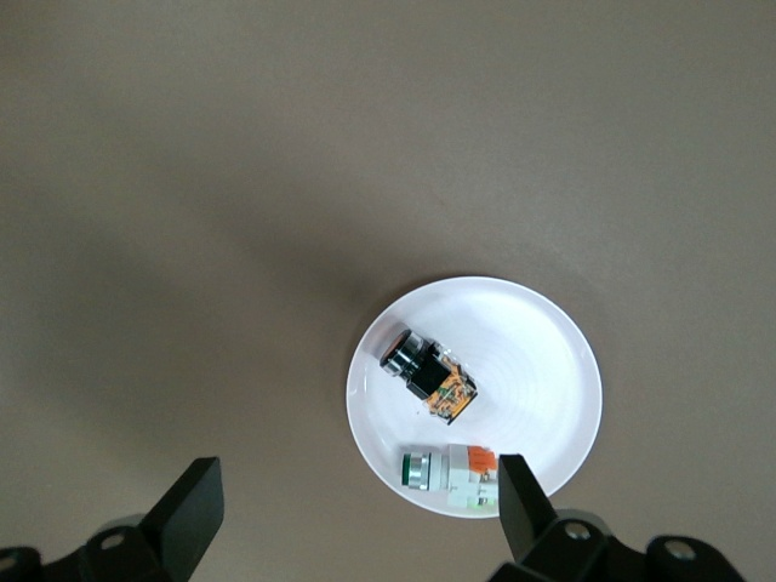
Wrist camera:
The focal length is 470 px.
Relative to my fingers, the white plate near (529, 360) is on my right.
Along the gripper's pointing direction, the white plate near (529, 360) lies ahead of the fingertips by 17.9 centimetres.
